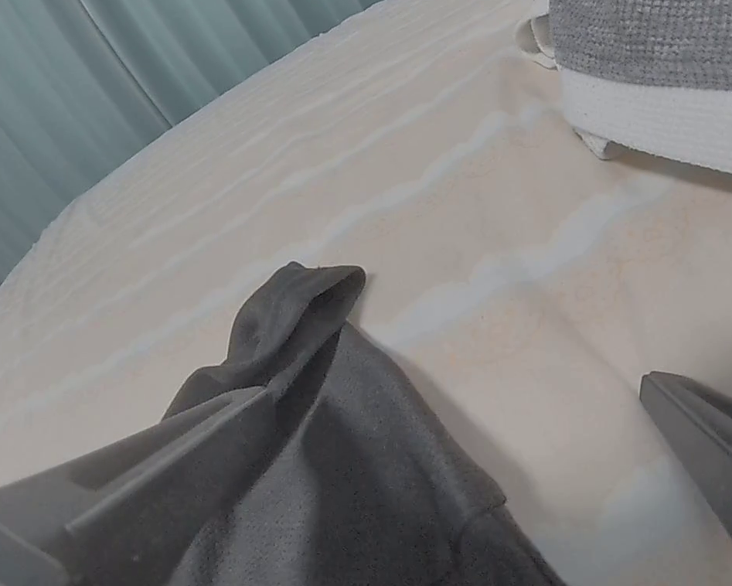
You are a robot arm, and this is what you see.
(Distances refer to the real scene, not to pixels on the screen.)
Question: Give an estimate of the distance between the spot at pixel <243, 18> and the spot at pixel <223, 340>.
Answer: The segment joining the spot at pixel <243, 18> and the spot at pixel <223, 340> has a length of 1299 millimetres.

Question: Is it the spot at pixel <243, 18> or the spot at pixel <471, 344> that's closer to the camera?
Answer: Comparing the spot at pixel <243, 18> with the spot at pixel <471, 344>, the nearer to the camera is the spot at pixel <471, 344>.

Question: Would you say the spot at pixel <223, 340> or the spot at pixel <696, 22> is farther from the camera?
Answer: Seen from the camera, of the spot at pixel <223, 340> and the spot at pixel <696, 22> the further one is the spot at pixel <223, 340>.

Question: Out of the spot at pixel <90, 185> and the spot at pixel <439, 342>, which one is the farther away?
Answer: Of the spot at pixel <90, 185> and the spot at pixel <439, 342>, the more remote from the camera is the spot at pixel <90, 185>.

